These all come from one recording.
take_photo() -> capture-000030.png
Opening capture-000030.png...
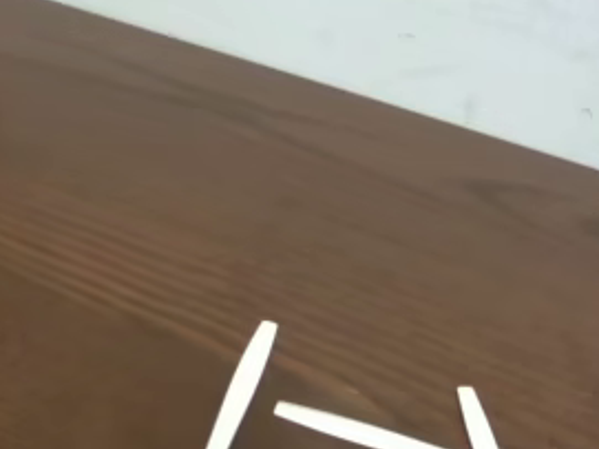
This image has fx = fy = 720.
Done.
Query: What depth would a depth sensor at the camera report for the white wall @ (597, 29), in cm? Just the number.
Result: 54.6
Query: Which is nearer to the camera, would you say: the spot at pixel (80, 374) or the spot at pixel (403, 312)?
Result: spot at pixel (80, 374)
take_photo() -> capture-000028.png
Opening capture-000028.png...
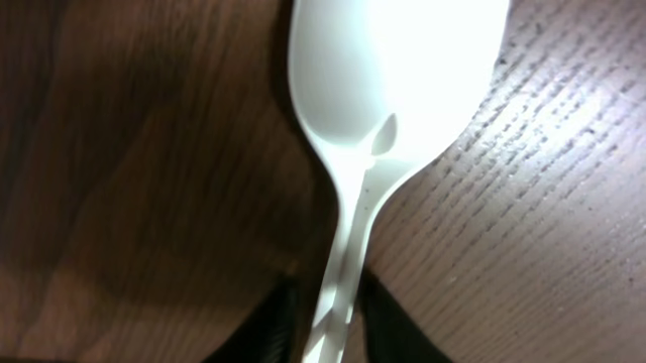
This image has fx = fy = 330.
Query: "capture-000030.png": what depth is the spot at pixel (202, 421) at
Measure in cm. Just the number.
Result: 30.5
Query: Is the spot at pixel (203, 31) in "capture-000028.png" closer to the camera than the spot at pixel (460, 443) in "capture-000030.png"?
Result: yep
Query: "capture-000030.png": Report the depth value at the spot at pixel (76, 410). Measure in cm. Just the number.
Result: 29.9
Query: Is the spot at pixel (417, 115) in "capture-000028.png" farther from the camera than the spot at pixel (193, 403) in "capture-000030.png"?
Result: nope
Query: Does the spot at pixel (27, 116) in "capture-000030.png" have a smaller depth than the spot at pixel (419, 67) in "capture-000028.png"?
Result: nope
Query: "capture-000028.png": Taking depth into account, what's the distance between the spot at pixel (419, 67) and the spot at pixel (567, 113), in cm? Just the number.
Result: 3.6
